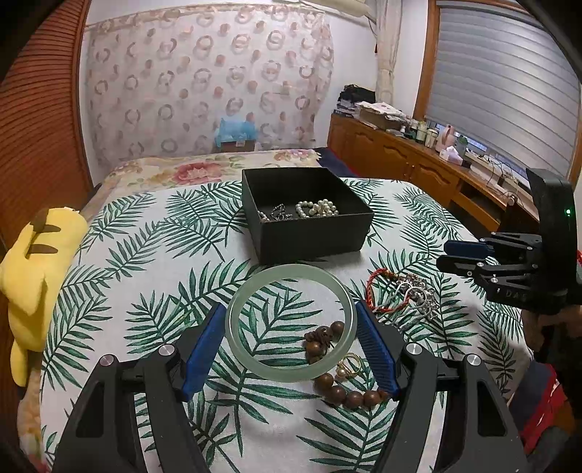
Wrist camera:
(1) Can you see whether point column 234, row 126 or point column 337, row 415 is farther from the camera?
A) point column 234, row 126
B) point column 337, row 415
Solution: A
(2) Can you see whether point column 418, row 361 or point column 204, row 72 is farther from the camera?
A) point column 418, row 361
B) point column 204, row 72
Solution: B
(3) Can you see whether point column 433, row 164 or point column 248, row 66 is farther from the camera?
A) point column 248, row 66
B) point column 433, row 164
Solution: A
(4) For this image, determine the depth of point column 294, row 428.
A) 10.1 inches
B) 4.7 inches
Solution: B
